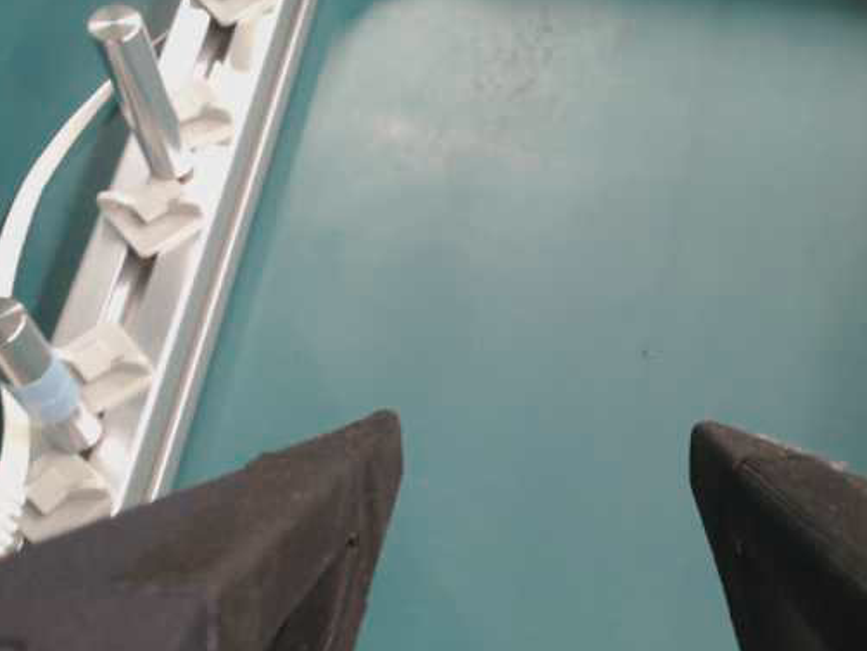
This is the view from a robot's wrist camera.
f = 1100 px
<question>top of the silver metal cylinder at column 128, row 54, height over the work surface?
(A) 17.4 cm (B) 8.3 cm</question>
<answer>B</answer>
